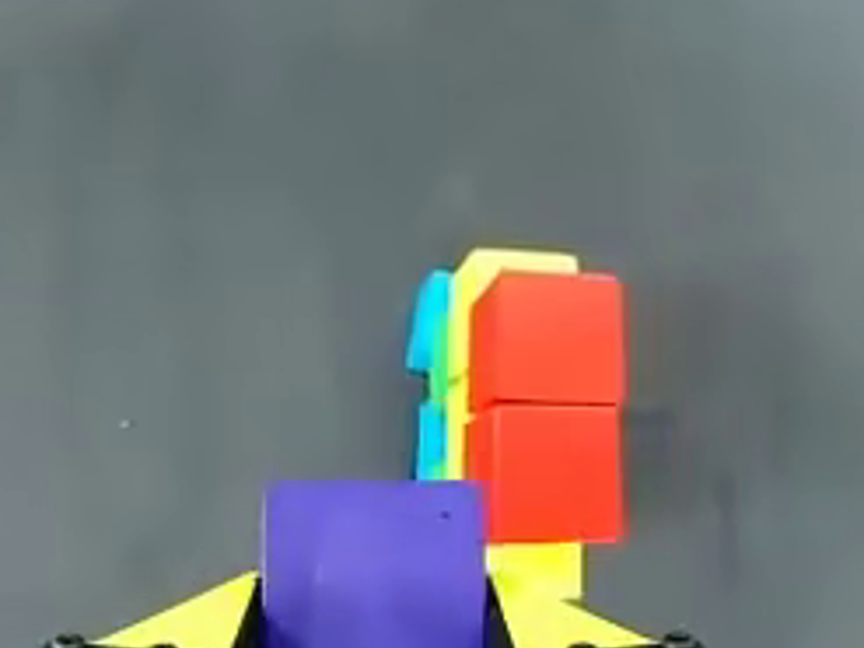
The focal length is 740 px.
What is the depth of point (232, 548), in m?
0.250
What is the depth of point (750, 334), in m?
0.301
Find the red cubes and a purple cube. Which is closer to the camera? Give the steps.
Red cubes: at (547, 415), depth ≈ 15.6 cm
Purple cube: at (369, 586), depth ≈ 8.8 cm
Depths: 8.8 < 15.6
Closer: purple cube
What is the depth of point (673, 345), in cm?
29.4
